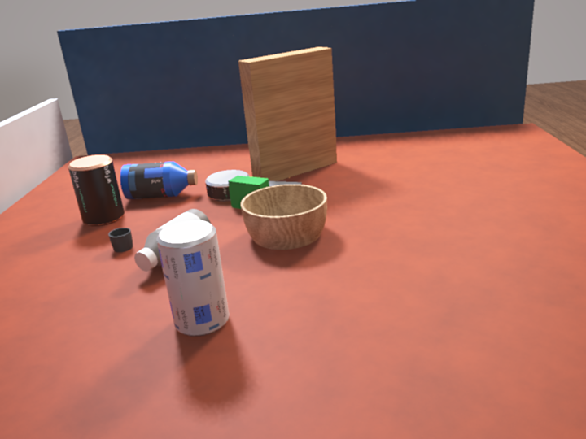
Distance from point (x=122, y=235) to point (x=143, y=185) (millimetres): 202
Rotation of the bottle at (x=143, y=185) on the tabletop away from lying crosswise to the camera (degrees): 1
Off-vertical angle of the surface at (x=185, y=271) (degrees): 0
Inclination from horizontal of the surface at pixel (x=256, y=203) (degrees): 86
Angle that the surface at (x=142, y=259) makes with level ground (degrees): 90
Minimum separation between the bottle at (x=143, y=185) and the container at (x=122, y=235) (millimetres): 171
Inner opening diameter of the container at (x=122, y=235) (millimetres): 31
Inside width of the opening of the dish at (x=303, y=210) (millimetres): 126
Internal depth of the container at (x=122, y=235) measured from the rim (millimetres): 22
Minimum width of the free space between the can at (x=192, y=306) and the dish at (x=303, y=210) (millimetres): 150
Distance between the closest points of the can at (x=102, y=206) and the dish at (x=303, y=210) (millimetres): 252
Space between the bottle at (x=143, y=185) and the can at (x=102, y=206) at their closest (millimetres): 28
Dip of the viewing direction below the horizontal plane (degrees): 24
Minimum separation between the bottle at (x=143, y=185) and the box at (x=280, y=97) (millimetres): 109
